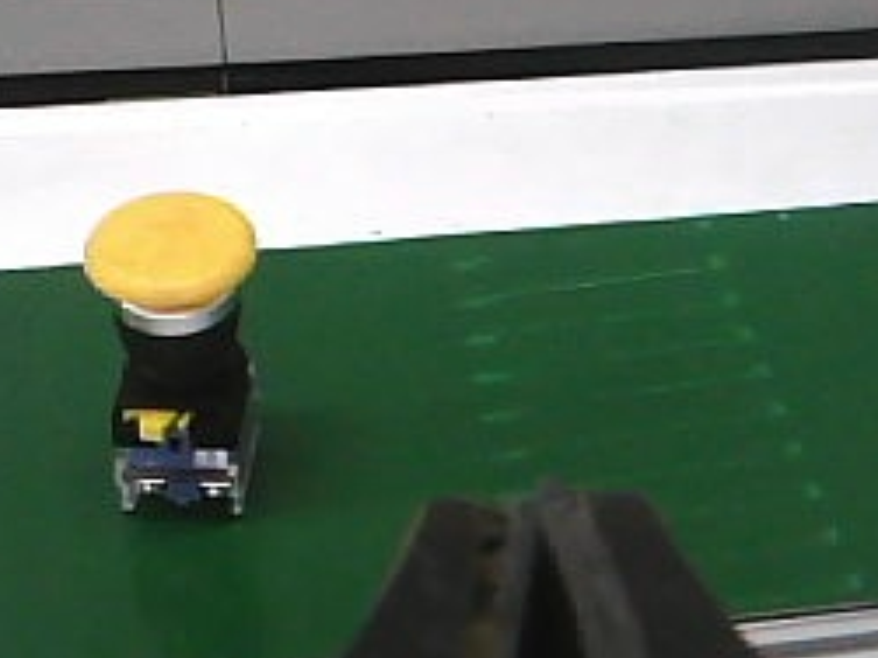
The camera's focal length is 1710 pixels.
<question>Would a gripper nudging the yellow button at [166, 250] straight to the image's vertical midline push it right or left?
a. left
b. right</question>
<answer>b</answer>
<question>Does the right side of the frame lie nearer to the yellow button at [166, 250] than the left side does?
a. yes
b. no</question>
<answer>b</answer>
